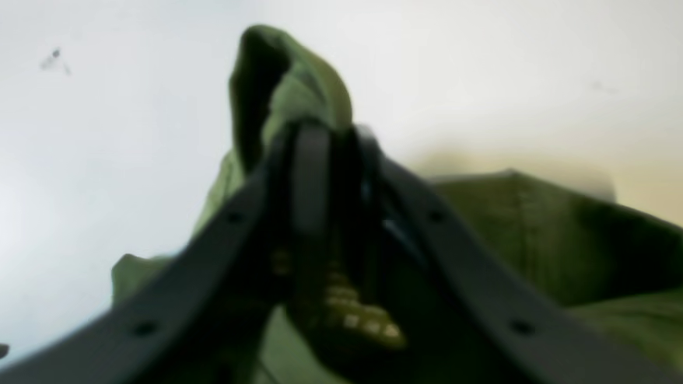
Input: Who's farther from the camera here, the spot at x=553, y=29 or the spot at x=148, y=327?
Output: The spot at x=553, y=29
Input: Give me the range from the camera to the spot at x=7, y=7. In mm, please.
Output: Approx. 231 millimeters
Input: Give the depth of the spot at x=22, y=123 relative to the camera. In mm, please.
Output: Approx. 221 millimeters
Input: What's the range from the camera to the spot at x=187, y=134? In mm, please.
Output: Approx. 219 millimeters
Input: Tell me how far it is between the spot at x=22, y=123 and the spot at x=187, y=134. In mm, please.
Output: Approx. 89 millimeters
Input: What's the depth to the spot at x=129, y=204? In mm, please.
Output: Approx. 214 millimeters
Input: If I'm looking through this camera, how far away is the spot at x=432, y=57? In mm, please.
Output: Approx. 215 millimeters
